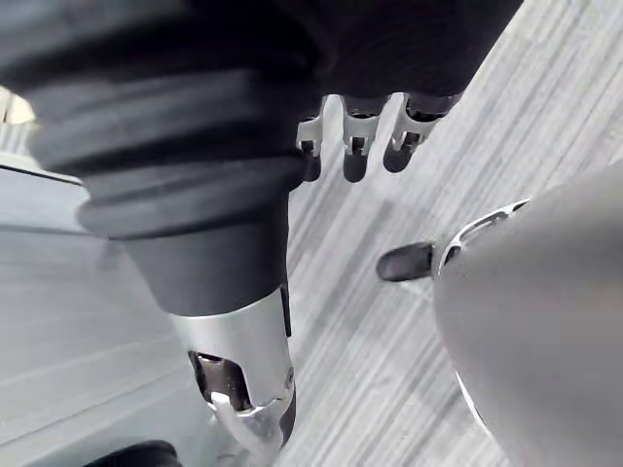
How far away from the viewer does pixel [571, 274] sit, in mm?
94 millimetres
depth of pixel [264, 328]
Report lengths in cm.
6.2 centimetres
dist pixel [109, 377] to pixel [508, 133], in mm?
739 millimetres
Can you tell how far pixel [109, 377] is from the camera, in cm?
38.2 centimetres
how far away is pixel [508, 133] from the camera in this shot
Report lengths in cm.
52.6 centimetres
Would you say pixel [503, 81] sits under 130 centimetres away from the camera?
yes
